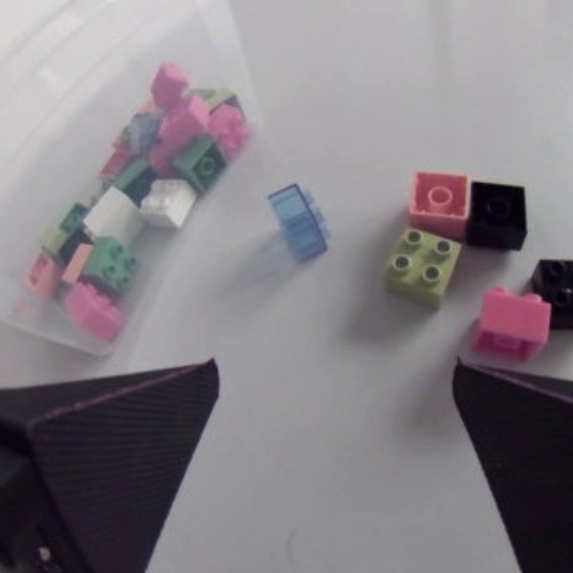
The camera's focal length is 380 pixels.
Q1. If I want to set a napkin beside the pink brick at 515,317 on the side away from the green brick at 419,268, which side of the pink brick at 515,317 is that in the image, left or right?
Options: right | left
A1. right

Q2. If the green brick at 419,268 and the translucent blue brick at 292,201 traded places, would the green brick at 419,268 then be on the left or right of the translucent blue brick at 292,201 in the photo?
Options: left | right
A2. left

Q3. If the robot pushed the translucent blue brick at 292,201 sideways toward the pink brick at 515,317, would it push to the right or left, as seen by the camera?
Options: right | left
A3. right

